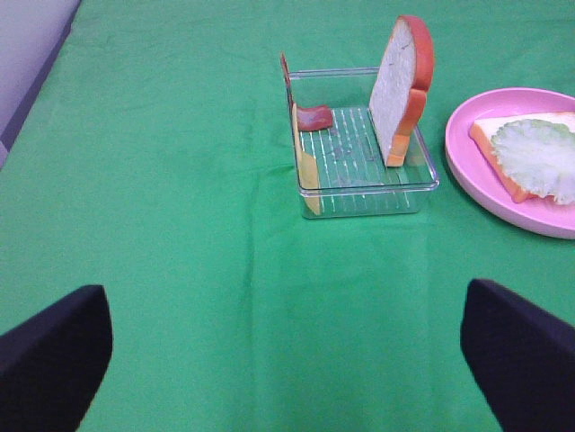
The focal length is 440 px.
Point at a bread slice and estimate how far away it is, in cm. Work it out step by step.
Location: (398, 99)
Endpoints: (382, 152), (422, 21)
Size in pixels = √((422 - 382)² + (152 - 21)²) = 137 px
Actual size ≈ 13.8 cm
Distance = focal length × actual size / size in pixels = 440 × 13.8 / 137 = 44.3 cm
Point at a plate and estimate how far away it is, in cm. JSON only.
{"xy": [545, 218], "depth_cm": 43.6}
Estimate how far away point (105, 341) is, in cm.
11.8
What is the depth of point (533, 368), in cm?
9.2
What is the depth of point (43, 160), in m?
0.497
